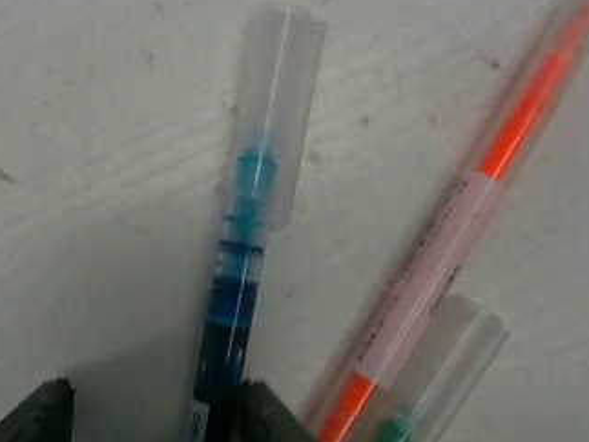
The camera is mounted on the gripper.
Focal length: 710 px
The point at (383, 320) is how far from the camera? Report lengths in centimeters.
15 cm
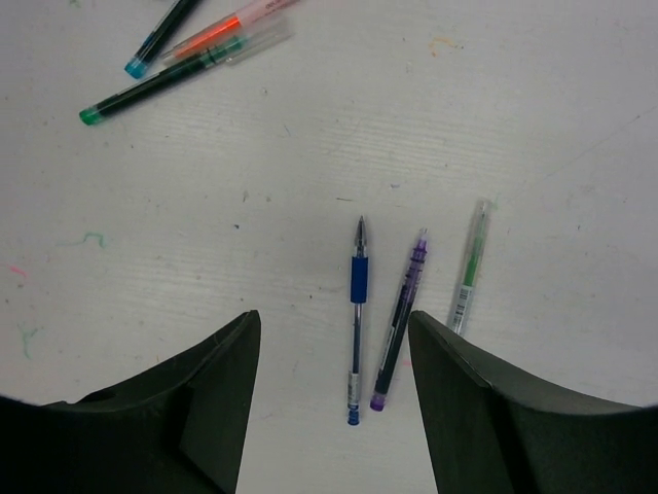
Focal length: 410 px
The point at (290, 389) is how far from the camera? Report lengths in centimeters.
27 cm
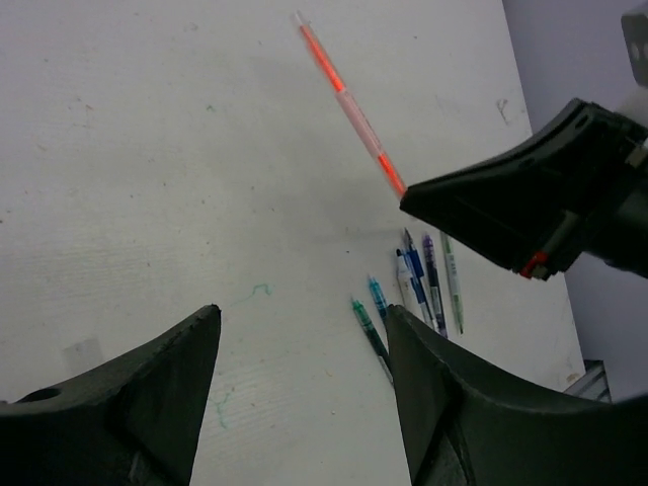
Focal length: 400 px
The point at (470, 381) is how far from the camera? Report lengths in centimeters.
8 cm
